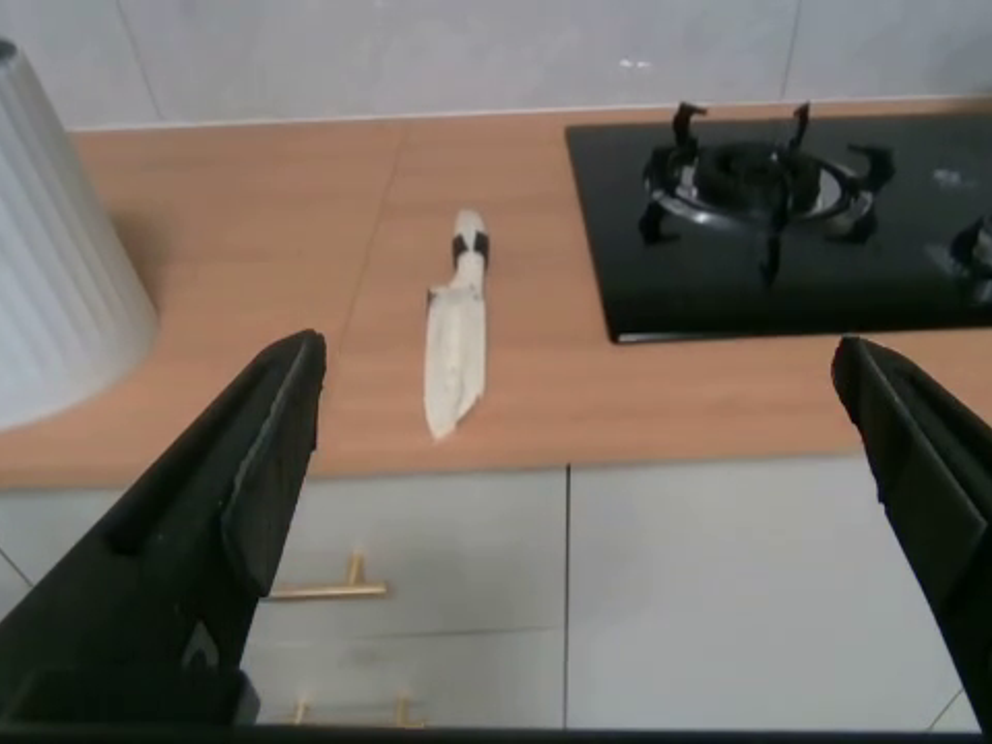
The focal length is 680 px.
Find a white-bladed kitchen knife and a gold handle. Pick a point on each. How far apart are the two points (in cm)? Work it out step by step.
White-bladed kitchen knife: at (457, 302), depth ≈ 49.4 cm
Gold handle: at (356, 590), depth ≈ 49.0 cm
Gap in the image plane ≈ 22.2 cm
Depth gap = 49.4 - 49.0 = 0.4 cm
Total distance = √(gap in the image plane² + depth gap²) = √(22.2² + 0.4²) = 22.2 cm
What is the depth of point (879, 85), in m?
0.847
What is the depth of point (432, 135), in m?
0.775
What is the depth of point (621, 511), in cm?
45.8
